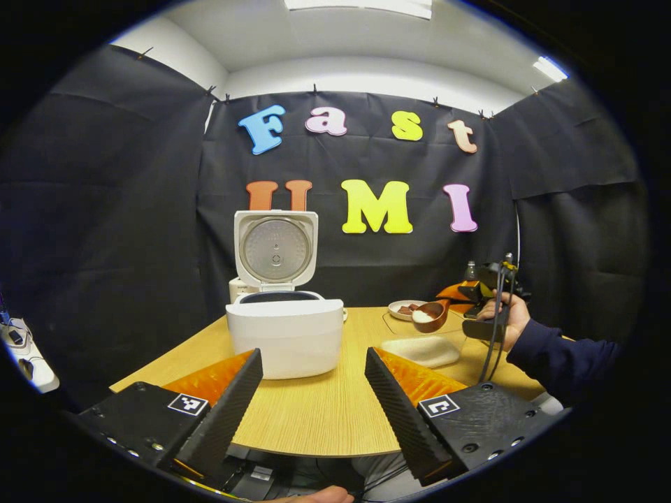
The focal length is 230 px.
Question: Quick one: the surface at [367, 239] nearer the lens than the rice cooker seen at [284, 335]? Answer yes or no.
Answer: No.

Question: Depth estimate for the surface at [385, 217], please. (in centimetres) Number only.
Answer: 103.1

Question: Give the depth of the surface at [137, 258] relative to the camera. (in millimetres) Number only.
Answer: 598

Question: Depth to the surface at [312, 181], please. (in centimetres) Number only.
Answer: 101.1

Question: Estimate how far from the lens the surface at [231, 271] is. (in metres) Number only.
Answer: 0.964

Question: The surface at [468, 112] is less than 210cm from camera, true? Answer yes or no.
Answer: Yes.

